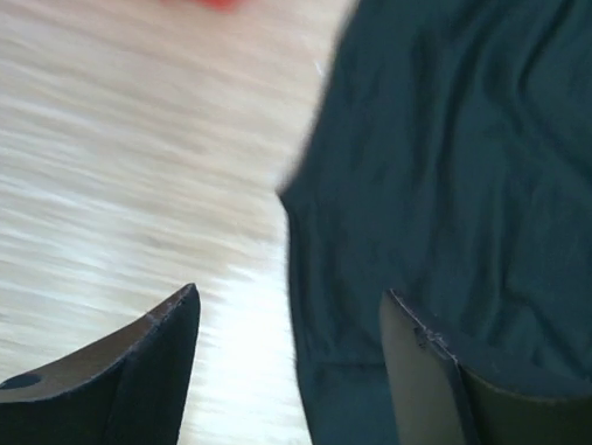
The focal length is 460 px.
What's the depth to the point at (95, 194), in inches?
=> It's about 11.9 inches away.
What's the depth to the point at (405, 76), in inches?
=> It's about 12.8 inches away.
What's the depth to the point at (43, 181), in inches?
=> It's about 11.7 inches away.
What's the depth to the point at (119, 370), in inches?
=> It's about 3.2 inches away.
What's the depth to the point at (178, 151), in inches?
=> It's about 12.1 inches away.
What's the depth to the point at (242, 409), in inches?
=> It's about 12.8 inches away.
